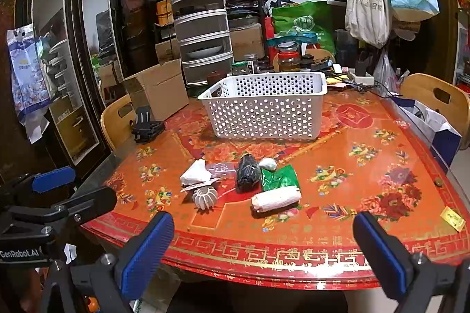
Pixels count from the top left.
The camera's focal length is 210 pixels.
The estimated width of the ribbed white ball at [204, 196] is 2 inches.
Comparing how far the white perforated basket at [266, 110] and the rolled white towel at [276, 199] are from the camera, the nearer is the rolled white towel.
